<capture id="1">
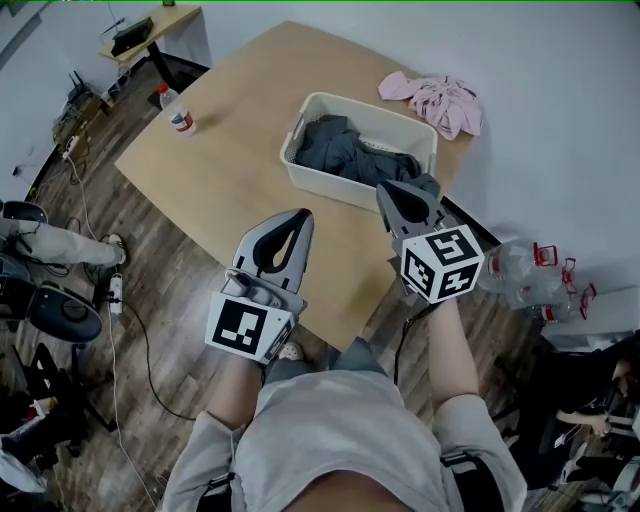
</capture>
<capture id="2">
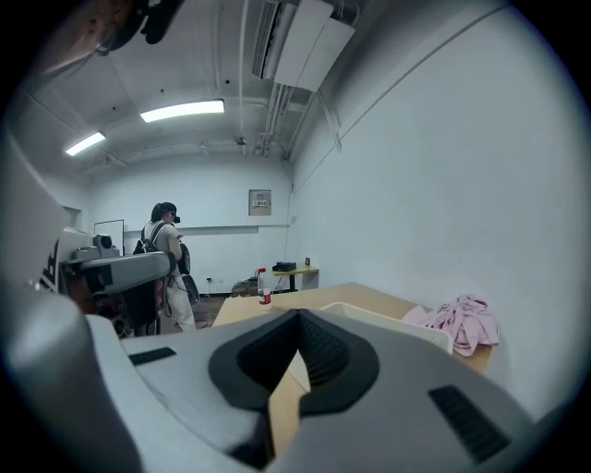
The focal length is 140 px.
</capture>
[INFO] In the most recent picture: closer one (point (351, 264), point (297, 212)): point (351, 264)
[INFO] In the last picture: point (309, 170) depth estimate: 2.10 meters
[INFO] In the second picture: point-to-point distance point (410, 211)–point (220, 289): 3.28 meters
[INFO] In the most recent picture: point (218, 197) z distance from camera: 2.60 meters
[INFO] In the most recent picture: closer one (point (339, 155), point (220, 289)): point (339, 155)
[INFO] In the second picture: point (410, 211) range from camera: 0.68 meters
